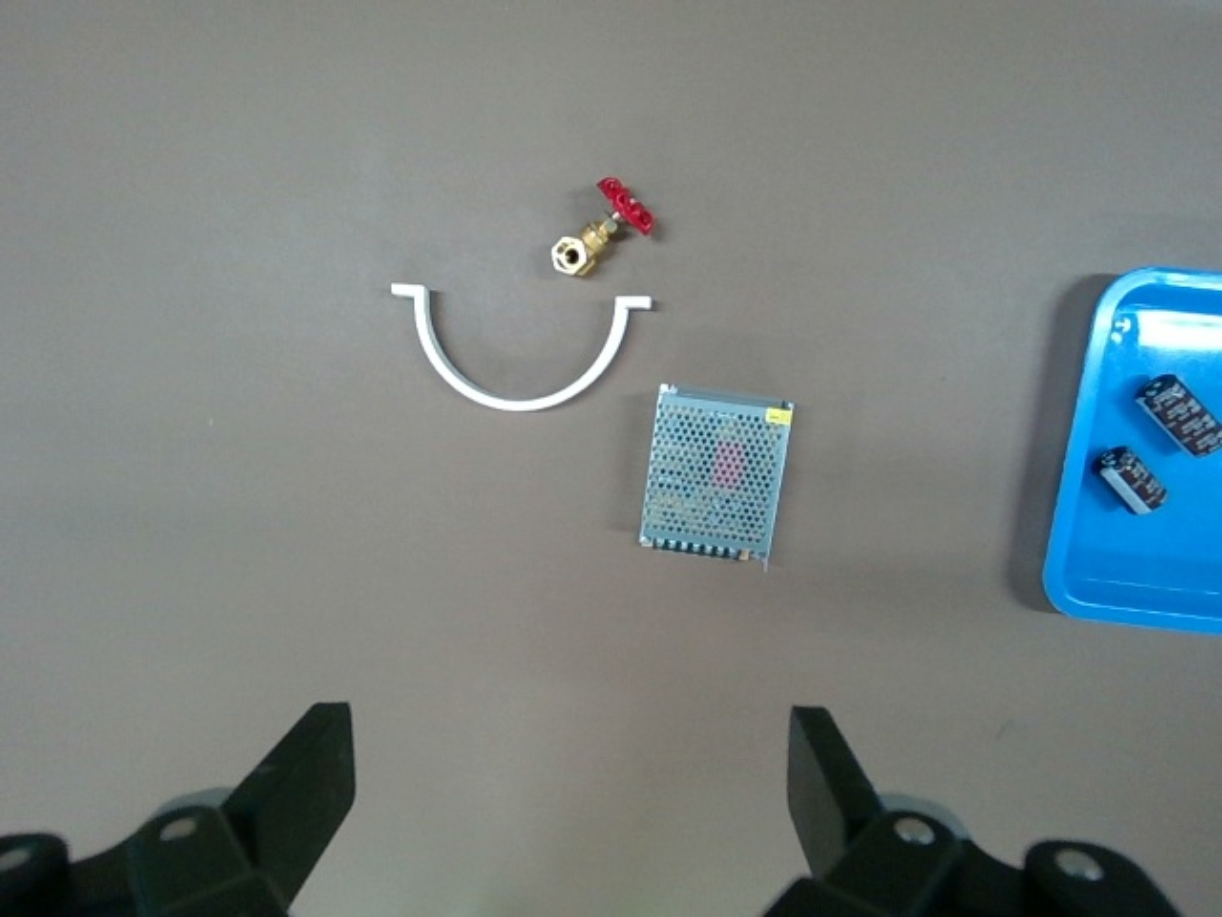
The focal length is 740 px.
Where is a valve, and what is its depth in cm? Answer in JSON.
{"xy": [575, 256], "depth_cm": 56.1}
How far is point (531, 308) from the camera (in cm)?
58.1
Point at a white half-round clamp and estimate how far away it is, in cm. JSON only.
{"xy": [413, 291], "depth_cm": 56.0}
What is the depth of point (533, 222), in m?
0.571
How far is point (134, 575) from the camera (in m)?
0.635
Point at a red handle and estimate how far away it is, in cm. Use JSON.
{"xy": [625, 205], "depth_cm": 52.3}
